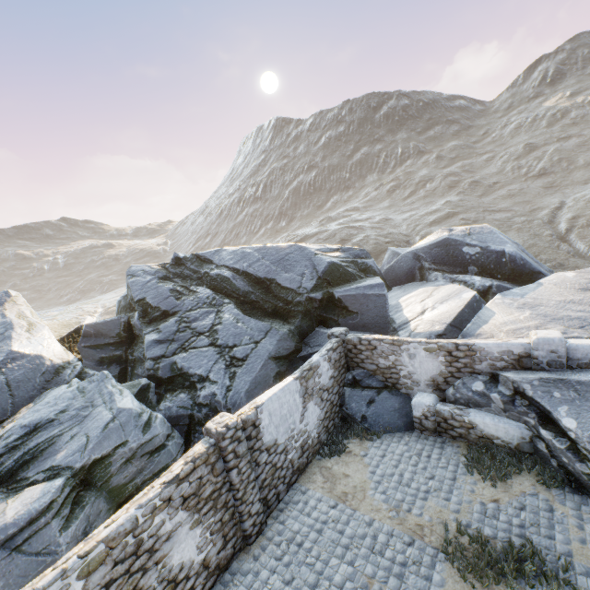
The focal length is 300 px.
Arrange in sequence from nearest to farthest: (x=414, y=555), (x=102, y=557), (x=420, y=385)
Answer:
1. (x=102, y=557)
2. (x=414, y=555)
3. (x=420, y=385)

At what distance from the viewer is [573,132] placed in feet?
163

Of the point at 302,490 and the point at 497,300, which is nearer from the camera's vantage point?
the point at 302,490

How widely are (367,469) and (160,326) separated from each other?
10288 mm

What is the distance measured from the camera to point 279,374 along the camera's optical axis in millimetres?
11773

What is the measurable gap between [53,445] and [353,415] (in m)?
9.50

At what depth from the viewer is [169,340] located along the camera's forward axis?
42.1 ft

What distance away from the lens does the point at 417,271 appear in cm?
1830

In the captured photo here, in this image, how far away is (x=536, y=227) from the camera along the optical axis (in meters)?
30.5

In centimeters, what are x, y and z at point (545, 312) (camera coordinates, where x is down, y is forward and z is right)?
(66, 1135, 963)

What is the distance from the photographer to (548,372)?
808 cm

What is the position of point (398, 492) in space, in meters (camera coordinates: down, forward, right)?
(5.35, 7.98, 2.81)

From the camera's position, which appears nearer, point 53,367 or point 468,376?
point 468,376

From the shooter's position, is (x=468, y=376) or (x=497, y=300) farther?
(x=497, y=300)

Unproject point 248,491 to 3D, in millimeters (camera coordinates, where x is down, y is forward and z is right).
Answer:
(4868, 7297, -1152)

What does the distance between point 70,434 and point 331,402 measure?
8.33 metres

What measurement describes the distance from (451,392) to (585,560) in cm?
440

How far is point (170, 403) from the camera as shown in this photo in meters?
11.1

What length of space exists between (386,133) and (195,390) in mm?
86787

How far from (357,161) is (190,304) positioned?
7519 cm

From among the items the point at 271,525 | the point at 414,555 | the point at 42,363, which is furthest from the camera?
the point at 42,363

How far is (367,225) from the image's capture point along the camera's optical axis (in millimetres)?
43812

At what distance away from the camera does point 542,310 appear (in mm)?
11484
